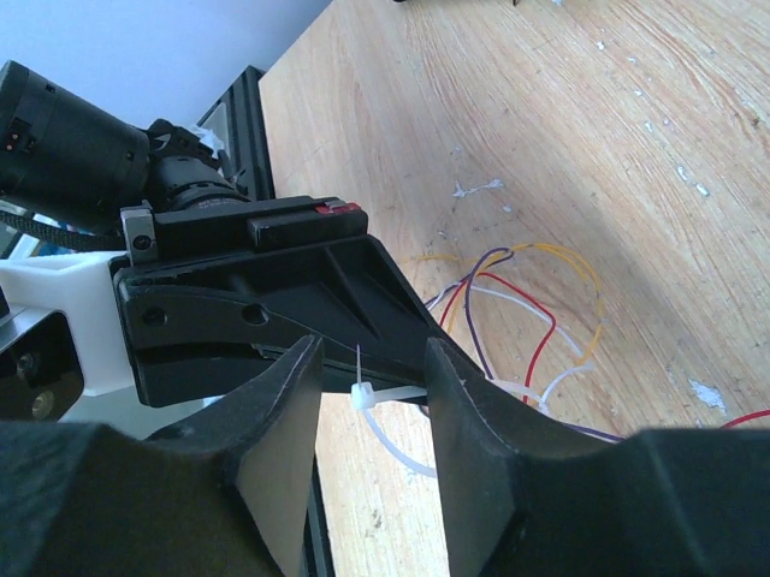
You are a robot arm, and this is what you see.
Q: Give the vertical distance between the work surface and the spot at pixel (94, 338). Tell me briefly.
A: Relative to the work surface, the height of the spot at pixel (94, 338) is 7.7 in.
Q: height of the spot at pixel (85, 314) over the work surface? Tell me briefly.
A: Measured up from the work surface, the spot at pixel (85, 314) is at 8.0 in.
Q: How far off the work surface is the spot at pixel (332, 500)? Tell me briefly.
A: Relative to the work surface, the height of the spot at pixel (332, 500) is 0.0 in.
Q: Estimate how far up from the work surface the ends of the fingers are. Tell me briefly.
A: The tool tip's height over the work surface is 6.0 in.
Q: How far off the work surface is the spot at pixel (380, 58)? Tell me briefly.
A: Relative to the work surface, the height of the spot at pixel (380, 58) is 0.0 in.
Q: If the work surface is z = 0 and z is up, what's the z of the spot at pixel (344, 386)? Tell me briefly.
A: The spot at pixel (344, 386) is 5.5 in above the work surface.
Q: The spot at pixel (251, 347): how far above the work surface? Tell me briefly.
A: Measured up from the work surface, the spot at pixel (251, 347) is at 6.4 in.
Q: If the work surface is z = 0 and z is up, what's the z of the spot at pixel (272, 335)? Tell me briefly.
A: Measured up from the work surface, the spot at pixel (272, 335) is at 6.4 in.
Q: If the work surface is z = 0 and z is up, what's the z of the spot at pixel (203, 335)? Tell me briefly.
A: Relative to the work surface, the height of the spot at pixel (203, 335) is 7.0 in.
